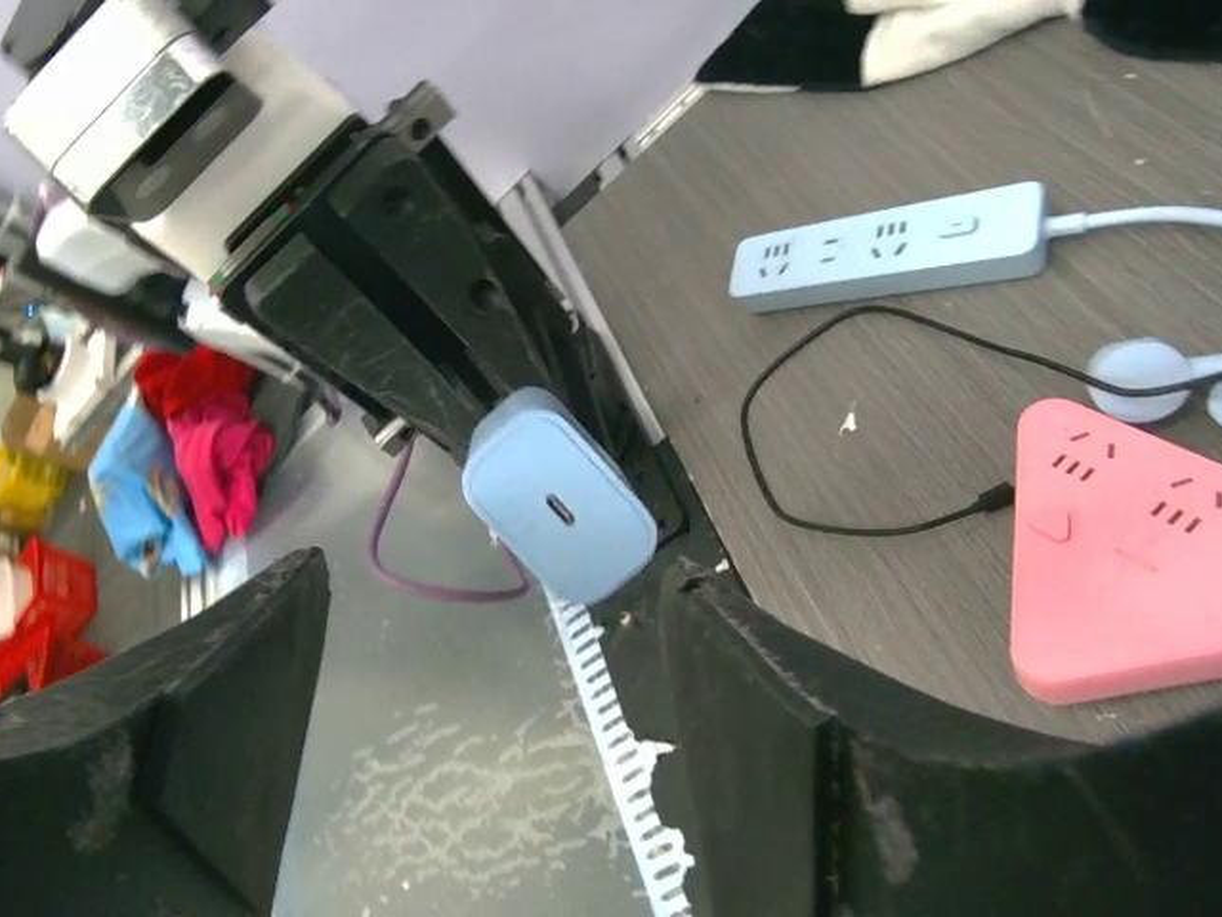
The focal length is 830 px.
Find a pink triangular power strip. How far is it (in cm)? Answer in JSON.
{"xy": [1167, 549], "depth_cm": 32.4}
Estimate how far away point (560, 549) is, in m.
0.175
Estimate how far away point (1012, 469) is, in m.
0.406
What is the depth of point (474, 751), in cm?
57.3
